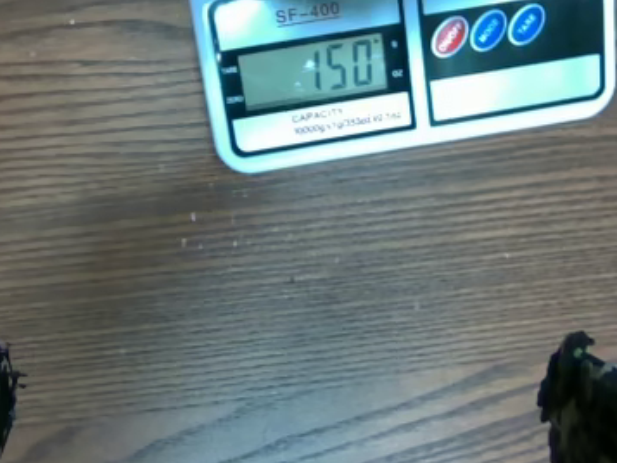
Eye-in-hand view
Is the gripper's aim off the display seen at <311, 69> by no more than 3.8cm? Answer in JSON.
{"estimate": true}
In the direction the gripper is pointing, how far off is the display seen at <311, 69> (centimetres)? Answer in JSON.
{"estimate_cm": 12.9}
